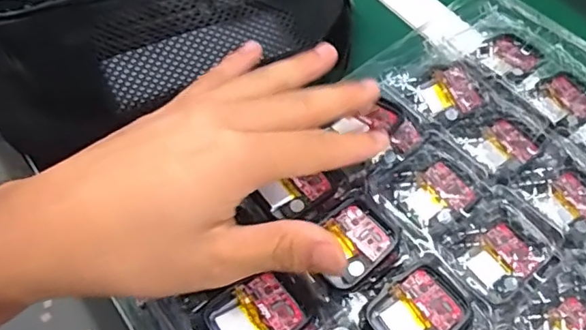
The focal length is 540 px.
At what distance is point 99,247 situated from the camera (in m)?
0.229

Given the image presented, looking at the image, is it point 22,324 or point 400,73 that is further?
point 22,324

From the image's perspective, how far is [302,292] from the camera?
10.40 inches

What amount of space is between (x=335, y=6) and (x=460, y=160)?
0.570 ft

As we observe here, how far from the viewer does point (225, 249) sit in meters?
0.231

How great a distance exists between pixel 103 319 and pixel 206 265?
36.94 inches

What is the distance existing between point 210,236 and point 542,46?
9.57 inches

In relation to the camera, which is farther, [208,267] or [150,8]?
[150,8]

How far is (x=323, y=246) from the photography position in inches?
8.95

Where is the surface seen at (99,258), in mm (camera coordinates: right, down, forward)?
(-75, 37, 230)

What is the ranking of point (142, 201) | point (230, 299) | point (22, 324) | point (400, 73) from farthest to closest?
point (22, 324) > point (400, 73) > point (230, 299) > point (142, 201)

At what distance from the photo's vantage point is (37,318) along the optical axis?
3.541 ft

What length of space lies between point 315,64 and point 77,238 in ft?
0.471

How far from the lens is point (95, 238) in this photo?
22.8cm

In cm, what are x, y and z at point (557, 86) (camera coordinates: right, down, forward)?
(17.2, -5.1, 33.4)

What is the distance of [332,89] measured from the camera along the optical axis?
276mm

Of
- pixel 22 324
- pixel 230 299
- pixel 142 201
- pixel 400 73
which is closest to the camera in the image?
pixel 142 201

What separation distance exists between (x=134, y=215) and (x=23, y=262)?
4.5 cm

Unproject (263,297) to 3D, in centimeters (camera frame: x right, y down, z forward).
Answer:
(-1.3, 6.2, 26.1)

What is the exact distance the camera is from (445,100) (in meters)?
0.333

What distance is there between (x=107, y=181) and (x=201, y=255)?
4.7cm

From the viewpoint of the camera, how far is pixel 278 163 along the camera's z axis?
242 millimetres

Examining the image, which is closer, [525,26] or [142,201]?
[142,201]
